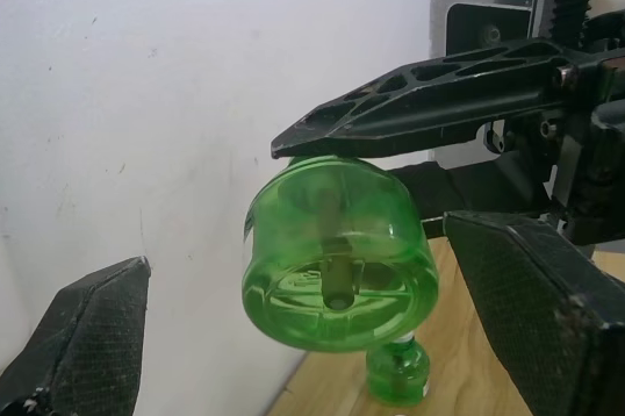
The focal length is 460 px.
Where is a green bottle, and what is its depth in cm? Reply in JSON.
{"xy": [340, 278], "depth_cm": 10.9}
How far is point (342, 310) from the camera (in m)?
0.114
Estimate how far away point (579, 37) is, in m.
0.120
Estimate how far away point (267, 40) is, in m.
0.371
